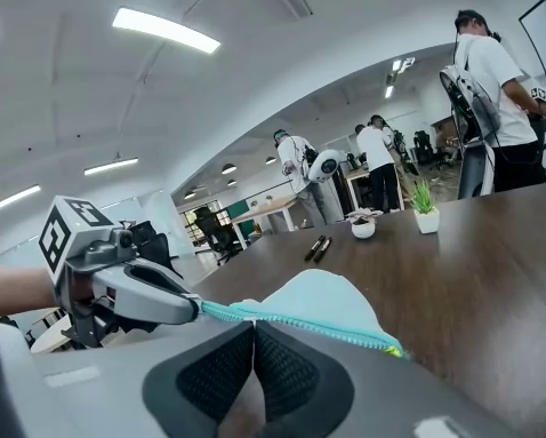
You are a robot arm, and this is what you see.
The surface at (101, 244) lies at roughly 5.0 inches from the camera.
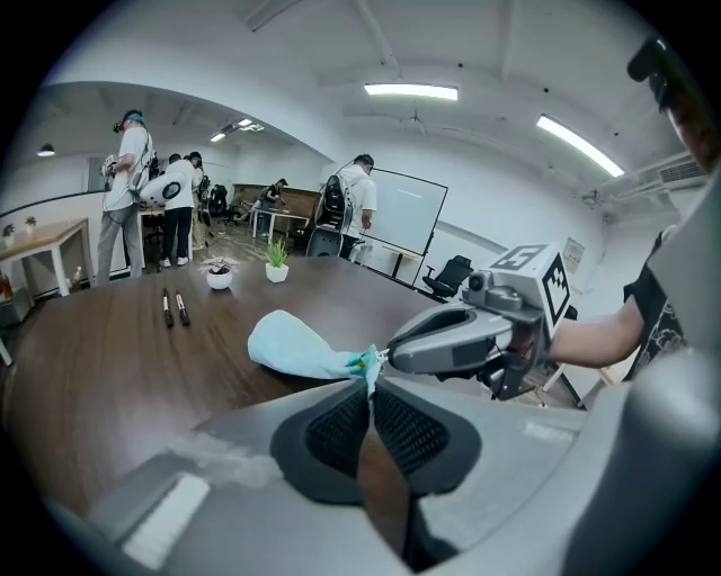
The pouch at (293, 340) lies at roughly 8.5 inches from the camera.
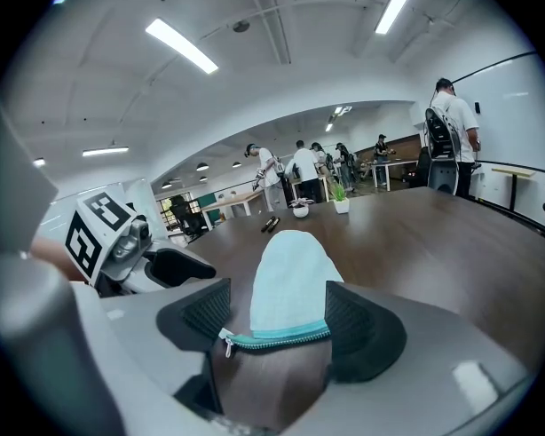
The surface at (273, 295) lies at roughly 7.0 inches from the camera.
